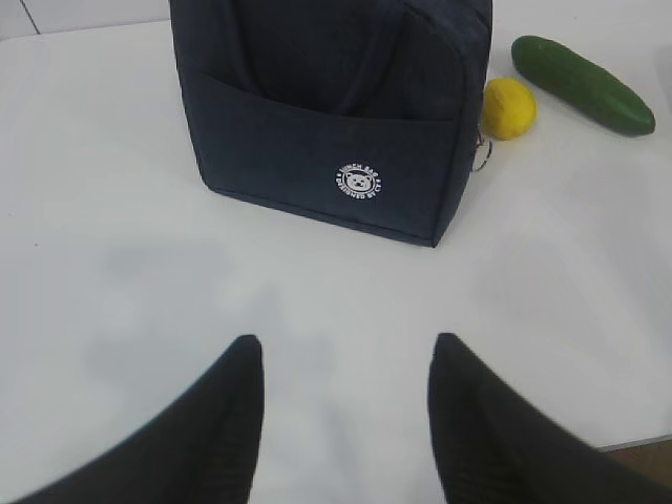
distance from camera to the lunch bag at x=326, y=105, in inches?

The depth is 13.9 inches.

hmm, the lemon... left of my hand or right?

Right.

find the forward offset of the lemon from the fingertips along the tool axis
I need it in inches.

The lemon is 15.5 inches ahead.

